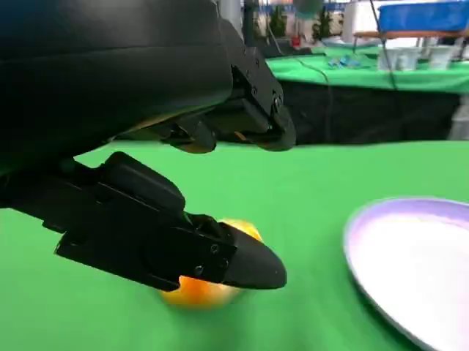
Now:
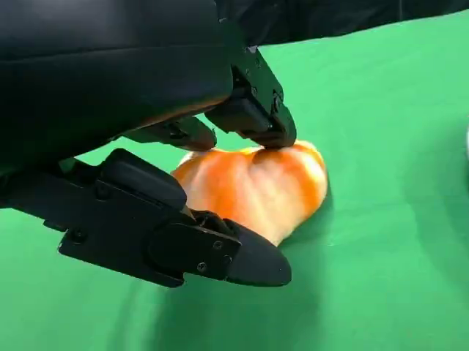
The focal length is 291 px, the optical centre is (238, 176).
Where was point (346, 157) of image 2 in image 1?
[274, 238]
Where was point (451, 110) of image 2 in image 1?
[343, 213]
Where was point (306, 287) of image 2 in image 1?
[240, 325]
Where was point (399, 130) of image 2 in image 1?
[310, 223]
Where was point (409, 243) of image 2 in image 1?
[307, 299]
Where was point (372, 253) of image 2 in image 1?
[284, 304]
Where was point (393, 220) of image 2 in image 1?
[299, 283]
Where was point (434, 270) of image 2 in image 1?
[319, 315]
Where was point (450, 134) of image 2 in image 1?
[340, 229]
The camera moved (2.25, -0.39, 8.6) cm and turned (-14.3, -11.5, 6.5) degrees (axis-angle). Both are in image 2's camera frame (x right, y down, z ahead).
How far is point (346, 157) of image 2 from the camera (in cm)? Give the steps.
Match in image 1: (274, 238)
Lens distortion: small
With the camera's turn undone = (274, 238) rotated by (14.3, 11.5, -6.5) degrees = (337, 158)
Disparity in x = 337 - 346 = -9 px, too small to triangulate
Depth by eye ≈ 21.9 cm
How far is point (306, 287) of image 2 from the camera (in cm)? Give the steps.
Match in image 1: (240, 325)
Lens distortion: small
With the camera's turn undone = (240, 325) rotated by (14.3, 11.5, -6.5) degrees = (309, 240)
Disparity in y = 240 - 287 = -47 px
Pixels from centre = 240 - 176 = 64 px
Depth = (focal length * move down - pixels from centre * move ahead) / disparity = (291 * (-0.39) - 64 * 8.6) / (-47) = (-113.49 - 550.4) / (-47) = -663.89 / (-47) = 14.1 cm
